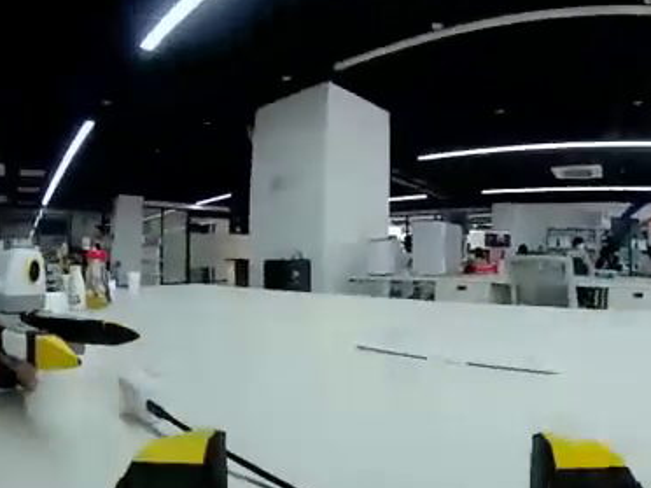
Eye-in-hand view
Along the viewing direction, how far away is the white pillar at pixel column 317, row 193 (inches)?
131.4
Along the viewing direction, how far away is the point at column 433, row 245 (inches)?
103.2
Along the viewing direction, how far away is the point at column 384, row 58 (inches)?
121.7
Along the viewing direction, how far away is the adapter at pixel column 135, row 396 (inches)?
10.6
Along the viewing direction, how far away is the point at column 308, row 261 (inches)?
129.2
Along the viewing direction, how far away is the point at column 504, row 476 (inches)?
6.9
